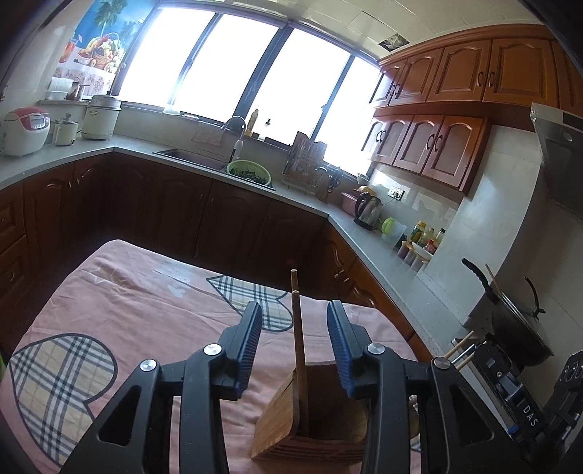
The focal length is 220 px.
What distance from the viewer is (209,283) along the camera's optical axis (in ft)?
1.515

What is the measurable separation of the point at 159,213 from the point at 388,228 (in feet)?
4.720

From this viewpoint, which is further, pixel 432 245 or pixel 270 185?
pixel 270 185

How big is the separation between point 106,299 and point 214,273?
254mm

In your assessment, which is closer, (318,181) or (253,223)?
(253,223)

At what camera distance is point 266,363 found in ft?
1.099

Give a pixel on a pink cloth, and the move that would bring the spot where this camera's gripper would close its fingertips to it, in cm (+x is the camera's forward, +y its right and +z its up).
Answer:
(146, 291), offset (22.1, -25.8, -4.9)

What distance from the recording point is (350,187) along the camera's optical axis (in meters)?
1.997

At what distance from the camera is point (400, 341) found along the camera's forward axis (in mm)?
505

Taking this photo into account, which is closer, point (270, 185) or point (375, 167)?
point (270, 185)

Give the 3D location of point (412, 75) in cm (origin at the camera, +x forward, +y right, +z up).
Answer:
(107.8, 84.4, 116.4)

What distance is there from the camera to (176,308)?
1.167 ft

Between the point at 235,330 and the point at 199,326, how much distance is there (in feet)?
0.999

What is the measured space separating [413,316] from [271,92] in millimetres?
1895

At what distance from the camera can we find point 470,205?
805 mm

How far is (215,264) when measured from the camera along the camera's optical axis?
4.727 ft

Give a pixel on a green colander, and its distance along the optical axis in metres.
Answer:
(249, 172), 1.556 metres

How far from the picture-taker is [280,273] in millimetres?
1560

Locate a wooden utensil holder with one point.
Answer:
(280, 434)

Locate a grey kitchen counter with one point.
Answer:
(356, 233)

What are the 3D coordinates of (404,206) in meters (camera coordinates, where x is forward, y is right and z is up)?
(1.592, 0.882, 0.295)
